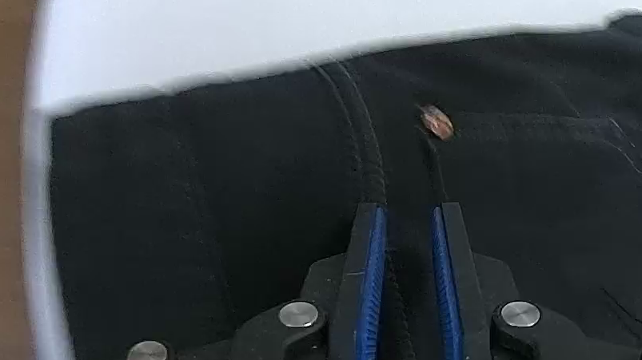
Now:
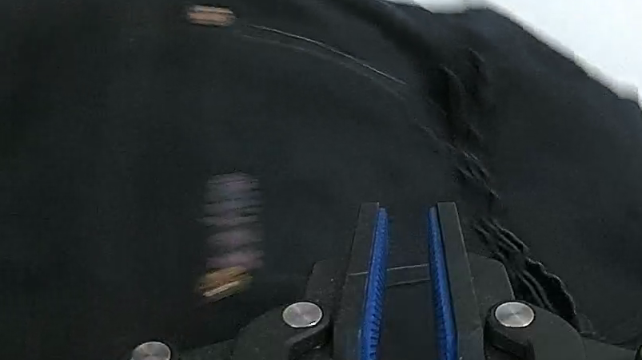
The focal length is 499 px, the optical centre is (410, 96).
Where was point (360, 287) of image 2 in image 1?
on the gripper
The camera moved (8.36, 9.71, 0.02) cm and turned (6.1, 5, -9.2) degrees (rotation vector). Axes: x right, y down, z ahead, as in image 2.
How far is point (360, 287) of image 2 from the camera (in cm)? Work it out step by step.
Match in image 1: it moves with the camera, so can't triangulate
Estimated depth ≈ 9.2 cm
